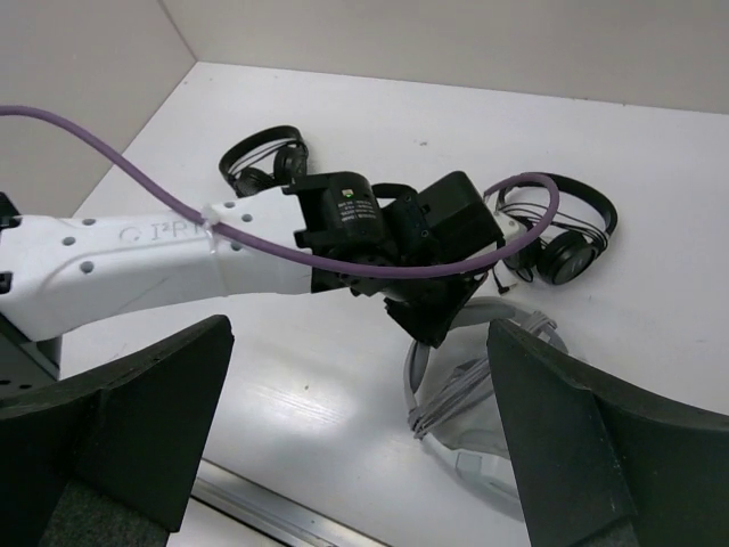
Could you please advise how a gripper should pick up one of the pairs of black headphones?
Grip it gently by the headband and keep clear of the loose cable.
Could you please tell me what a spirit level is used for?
Checking whether a surface is level
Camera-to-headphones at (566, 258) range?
52.4 centimetres.
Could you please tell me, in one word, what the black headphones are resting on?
Table
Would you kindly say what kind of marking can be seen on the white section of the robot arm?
Faint grey lettering
